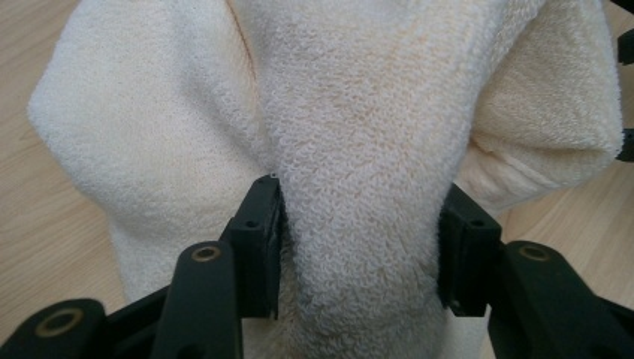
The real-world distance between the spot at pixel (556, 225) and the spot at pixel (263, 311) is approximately 22.3 cm.
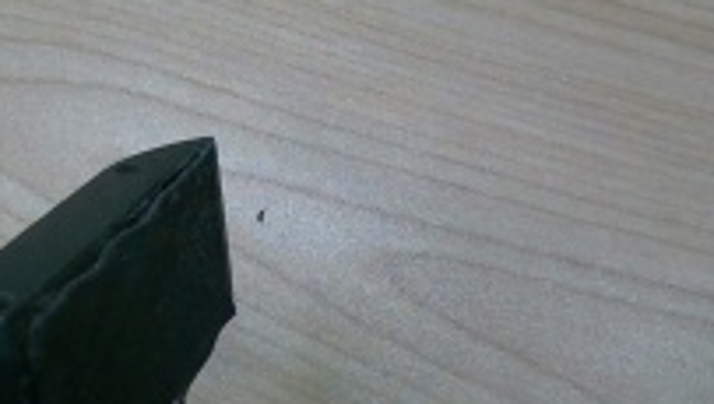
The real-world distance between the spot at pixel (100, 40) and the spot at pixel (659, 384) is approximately 11.2 cm.
